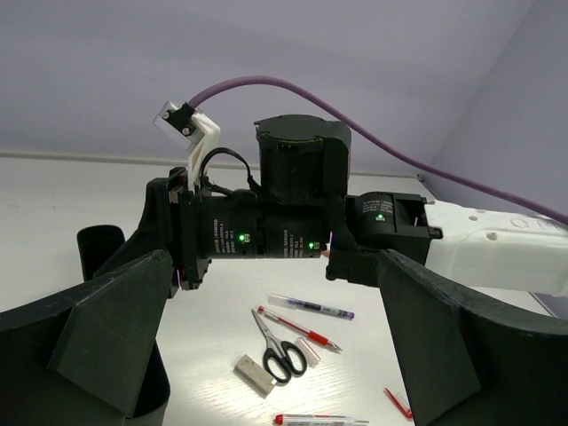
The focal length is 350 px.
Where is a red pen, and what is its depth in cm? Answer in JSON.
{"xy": [297, 327], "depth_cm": 51.7}
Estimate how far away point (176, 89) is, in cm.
69.0
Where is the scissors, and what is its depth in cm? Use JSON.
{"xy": [280, 351], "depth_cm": 48.1}
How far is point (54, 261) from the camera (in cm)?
48.3
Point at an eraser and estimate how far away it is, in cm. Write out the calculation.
Location: (254, 374)
Opposite edges: (239, 359), (271, 391)
Span in the image = √((271 − 239)² + (391 − 359)²) = 45 px
Real span ≈ 5.6 cm
Distance = focal length × real span ÷ span in the image = 350 × 5.6 ÷ 45 = 43.6 cm
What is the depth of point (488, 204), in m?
0.919
